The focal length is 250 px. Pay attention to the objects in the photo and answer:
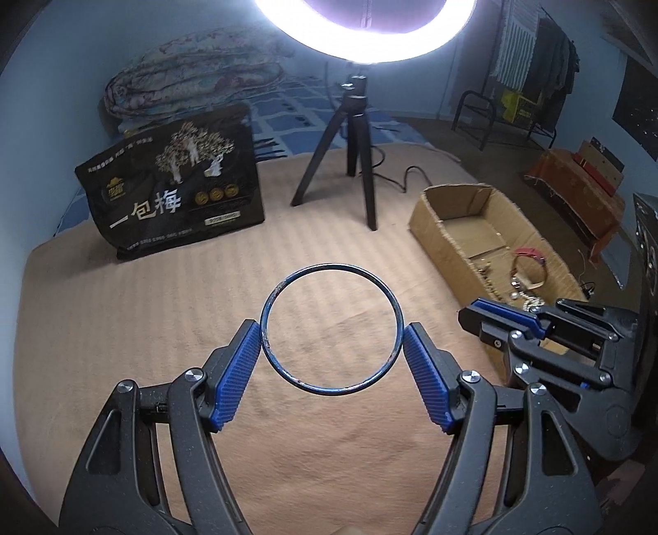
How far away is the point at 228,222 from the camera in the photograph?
31.1 cm

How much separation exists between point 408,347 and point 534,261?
326mm

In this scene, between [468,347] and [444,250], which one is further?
[444,250]

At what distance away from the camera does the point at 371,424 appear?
18.5 cm

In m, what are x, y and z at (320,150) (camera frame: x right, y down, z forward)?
(-0.012, -0.145, 0.315)

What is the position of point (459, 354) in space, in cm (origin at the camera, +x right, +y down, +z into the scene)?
(13.7, 9.9, 22.9)

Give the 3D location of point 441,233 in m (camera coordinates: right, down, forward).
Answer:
(0.122, -0.029, 0.257)

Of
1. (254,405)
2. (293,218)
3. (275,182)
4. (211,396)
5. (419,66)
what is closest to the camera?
(211,396)

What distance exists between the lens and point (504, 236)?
33.8 cm

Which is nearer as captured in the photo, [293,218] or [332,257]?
[332,257]

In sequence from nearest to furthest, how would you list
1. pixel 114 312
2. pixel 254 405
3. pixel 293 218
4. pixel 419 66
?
1. pixel 254 405
2. pixel 114 312
3. pixel 293 218
4. pixel 419 66

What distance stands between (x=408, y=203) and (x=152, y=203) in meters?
0.374

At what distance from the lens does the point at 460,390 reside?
0.225 feet

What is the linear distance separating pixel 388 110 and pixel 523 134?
1.934m

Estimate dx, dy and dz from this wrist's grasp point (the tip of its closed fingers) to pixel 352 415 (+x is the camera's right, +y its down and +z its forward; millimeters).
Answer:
(20, 101, 60)

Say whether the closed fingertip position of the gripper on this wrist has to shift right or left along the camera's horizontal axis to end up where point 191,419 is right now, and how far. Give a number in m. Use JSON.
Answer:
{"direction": "left", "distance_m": 0.038}

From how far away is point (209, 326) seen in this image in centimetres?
23.4

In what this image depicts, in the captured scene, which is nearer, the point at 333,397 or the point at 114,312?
the point at 333,397

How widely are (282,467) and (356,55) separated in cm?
39.6

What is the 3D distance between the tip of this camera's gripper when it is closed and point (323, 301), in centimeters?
13.5

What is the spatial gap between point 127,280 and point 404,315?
13.61 inches

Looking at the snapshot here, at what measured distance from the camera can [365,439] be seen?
0.576 ft

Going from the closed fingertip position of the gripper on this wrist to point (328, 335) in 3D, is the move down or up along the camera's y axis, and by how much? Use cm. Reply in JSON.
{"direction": "down", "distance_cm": 3.9}

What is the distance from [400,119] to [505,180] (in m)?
0.886

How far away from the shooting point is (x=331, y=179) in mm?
413

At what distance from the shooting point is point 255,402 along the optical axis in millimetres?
191

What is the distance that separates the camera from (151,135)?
0.672ft
